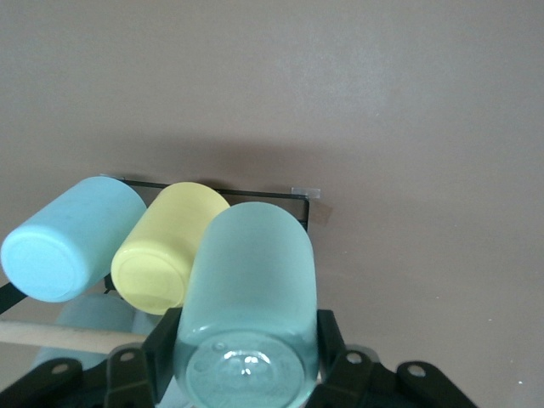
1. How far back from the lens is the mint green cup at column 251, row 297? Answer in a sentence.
In camera coordinates, the mint green cup at column 251, row 297 has a depth of 0.127 m.
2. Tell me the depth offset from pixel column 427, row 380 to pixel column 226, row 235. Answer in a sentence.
Subtracting the depth of pixel column 427, row 380 from that of pixel column 226, row 235 gives 0.072 m.
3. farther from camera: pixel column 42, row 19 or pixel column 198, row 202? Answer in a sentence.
For pixel column 42, row 19 versus pixel column 198, row 202, the deeper object is pixel column 42, row 19.
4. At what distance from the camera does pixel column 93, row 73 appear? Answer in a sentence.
Along the camera's viewing axis, pixel column 93, row 73 is 0.328 m out.
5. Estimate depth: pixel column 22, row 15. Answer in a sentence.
Measured from the camera, pixel column 22, row 15 is 0.317 m away.
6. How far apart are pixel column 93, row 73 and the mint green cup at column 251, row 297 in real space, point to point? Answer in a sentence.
Taking depth into account, pixel column 93, row 73 and the mint green cup at column 251, row 297 are 0.315 m apart.
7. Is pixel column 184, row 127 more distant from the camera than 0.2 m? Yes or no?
Yes.
